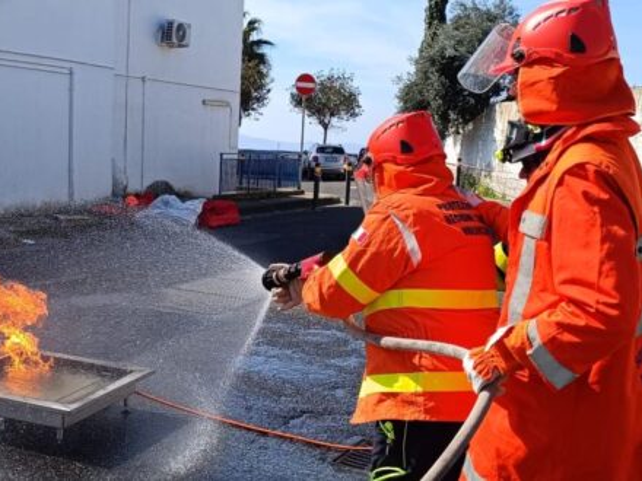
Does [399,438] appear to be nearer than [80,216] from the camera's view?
Yes

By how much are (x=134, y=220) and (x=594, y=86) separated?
11.8m

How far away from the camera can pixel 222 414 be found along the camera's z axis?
15.5 feet

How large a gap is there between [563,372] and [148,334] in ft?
16.7

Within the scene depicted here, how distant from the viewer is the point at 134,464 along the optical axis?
397 cm

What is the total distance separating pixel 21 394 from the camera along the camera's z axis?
13.6ft

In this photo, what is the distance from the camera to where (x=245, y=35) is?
39.7 m

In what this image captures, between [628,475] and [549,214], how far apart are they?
26.7 inches

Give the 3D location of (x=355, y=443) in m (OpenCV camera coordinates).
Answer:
(0.20, 1.18, 4.40)

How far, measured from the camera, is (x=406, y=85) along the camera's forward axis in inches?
1150

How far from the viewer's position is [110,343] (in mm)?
6055

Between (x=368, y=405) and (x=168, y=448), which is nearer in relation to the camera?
(x=368, y=405)

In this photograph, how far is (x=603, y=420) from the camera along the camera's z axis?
1827mm

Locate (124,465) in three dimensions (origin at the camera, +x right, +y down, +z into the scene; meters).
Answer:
(-1.02, 1.17, 3.94)

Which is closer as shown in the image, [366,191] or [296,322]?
[366,191]

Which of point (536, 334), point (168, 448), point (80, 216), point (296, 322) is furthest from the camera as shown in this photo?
point (80, 216)

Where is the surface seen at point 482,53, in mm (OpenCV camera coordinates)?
(578, -672, 2706)

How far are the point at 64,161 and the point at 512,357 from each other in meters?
13.2

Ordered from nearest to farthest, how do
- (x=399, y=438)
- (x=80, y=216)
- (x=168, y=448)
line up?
(x=399, y=438) < (x=168, y=448) < (x=80, y=216)

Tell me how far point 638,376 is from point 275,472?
2.48 metres

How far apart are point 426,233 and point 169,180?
1496 centimetres

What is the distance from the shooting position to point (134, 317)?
22.8 feet

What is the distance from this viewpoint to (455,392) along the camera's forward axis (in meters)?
2.60
